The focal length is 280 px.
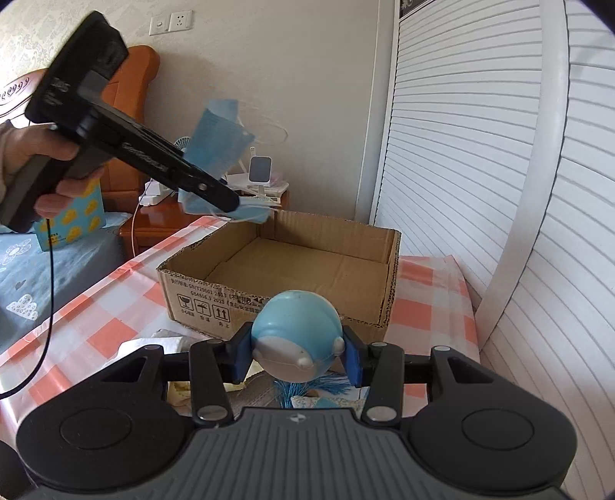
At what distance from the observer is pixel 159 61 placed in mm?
740

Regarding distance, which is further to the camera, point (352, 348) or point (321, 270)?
point (321, 270)

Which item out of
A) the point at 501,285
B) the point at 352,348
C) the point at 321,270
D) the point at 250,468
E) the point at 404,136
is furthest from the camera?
the point at 404,136

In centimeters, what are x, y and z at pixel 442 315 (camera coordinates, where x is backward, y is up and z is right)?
(-36.6, -7.2, 20.6)

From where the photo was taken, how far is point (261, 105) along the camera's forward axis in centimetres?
91.4

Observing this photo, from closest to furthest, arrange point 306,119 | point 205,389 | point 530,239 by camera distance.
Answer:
1. point 205,389
2. point 530,239
3. point 306,119

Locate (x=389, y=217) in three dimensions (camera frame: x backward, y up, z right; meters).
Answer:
(-0.909, 0.157, 0.309)

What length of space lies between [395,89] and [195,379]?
1.030 m

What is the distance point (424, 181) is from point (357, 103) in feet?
1.536

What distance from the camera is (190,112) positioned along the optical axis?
0.902 meters

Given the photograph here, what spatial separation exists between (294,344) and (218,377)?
1.72 inches

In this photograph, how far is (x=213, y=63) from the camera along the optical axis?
2.675ft

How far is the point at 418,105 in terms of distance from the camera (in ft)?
2.126

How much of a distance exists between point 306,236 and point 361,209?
2.235 ft

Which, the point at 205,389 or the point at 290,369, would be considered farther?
the point at 290,369

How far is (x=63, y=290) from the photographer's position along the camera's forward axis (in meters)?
0.495

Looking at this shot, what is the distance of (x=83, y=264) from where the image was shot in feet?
1.905

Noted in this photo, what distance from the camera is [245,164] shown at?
1.002 metres

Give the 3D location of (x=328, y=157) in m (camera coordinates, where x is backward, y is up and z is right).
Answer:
(-1.019, 0.402, 0.117)

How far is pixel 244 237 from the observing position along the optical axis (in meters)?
0.479

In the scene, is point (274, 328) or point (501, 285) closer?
point (274, 328)

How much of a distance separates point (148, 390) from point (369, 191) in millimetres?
1098

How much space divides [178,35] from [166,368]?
1163 millimetres
